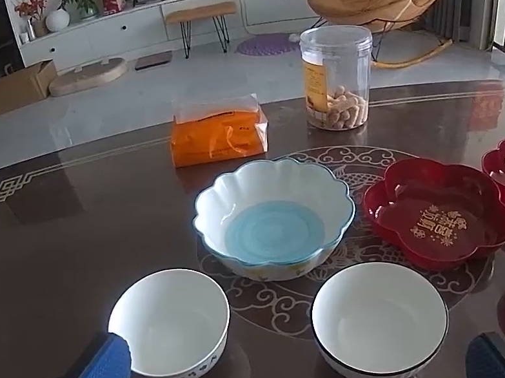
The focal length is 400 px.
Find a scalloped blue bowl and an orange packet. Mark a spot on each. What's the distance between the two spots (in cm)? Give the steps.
Scalloped blue bowl: at (275, 226), depth ≈ 46.6 cm
Orange packet: at (220, 140), depth ≈ 57.6 cm
Offset across the image ≈ 15.5 cm
Depth offset = 57.6 - 46.6 = 11.0 cm
Distance = sqrt(offset across the image^2 + depth offset^2) = sqrt(15.5^2 + 11.0^2) = 19.0 cm
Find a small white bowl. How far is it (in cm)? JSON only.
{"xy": [169, 324], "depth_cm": 35.5}
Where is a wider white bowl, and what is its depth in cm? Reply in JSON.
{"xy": [379, 321], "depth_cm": 34.1}
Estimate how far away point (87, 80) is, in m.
2.294
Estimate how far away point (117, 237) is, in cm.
48.6
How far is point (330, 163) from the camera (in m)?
0.573
